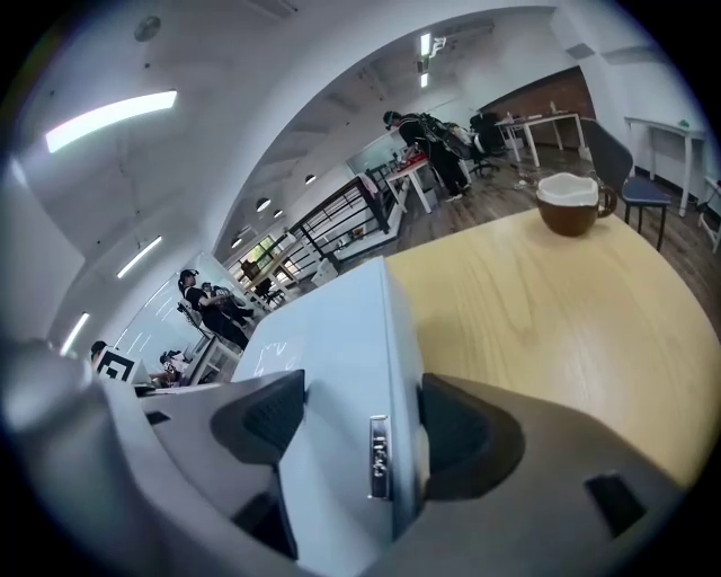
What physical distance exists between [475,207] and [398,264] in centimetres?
223.9

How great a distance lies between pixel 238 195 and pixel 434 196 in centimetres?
362.7

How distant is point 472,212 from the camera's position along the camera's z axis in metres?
1.772

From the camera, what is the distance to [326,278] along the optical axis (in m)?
2.488

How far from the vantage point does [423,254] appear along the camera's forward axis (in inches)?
12.79

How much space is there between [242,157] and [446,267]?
139.23 inches

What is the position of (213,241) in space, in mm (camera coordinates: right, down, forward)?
(-4090, -1348, 3708)

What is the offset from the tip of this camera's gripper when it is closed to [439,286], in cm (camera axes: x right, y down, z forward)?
(12.6, -5.9, 13.9)

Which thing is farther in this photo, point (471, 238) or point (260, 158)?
point (260, 158)

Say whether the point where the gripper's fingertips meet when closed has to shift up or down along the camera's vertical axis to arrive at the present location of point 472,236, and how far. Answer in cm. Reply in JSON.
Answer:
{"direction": "up", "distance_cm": 15.4}

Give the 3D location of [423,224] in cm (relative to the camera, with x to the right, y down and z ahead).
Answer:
(87.5, -93.8, 225.2)

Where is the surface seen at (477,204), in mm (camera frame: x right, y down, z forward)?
(1524, -1136, 1845)

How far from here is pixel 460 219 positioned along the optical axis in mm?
1816

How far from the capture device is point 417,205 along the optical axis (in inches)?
119.34

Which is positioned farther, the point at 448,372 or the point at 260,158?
the point at 260,158

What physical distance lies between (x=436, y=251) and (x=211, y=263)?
19.790 feet

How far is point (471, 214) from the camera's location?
174.5 cm

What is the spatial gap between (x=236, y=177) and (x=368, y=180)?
8.000ft

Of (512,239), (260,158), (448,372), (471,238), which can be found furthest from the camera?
(260,158)

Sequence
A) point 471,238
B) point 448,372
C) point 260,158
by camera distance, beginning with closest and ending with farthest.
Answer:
1. point 448,372
2. point 471,238
3. point 260,158

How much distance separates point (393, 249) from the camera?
218.9 centimetres

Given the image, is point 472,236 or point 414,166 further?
point 414,166

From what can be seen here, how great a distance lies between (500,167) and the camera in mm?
2357

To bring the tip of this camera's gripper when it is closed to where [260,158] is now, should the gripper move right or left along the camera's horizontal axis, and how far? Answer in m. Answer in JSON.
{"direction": "left", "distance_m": 1.578}

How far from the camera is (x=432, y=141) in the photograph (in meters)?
1.867

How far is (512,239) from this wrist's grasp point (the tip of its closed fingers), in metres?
0.300

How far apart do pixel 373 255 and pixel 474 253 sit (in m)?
2.226
